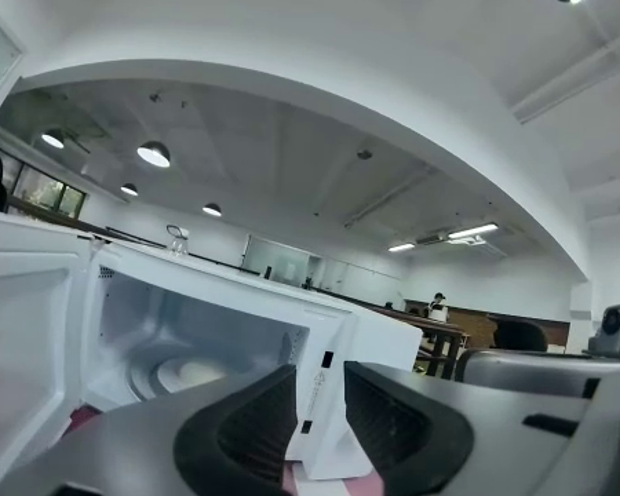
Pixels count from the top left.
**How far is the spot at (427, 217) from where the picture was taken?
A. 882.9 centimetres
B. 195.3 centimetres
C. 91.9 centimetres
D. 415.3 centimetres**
D

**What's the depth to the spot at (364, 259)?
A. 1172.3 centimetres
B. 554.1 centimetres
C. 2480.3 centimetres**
B

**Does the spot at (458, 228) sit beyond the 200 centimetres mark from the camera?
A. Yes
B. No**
A

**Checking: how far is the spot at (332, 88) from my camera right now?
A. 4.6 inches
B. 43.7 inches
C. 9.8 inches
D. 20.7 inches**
B

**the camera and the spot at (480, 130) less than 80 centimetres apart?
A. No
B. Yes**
A

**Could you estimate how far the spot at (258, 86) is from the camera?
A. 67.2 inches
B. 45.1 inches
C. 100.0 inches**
B

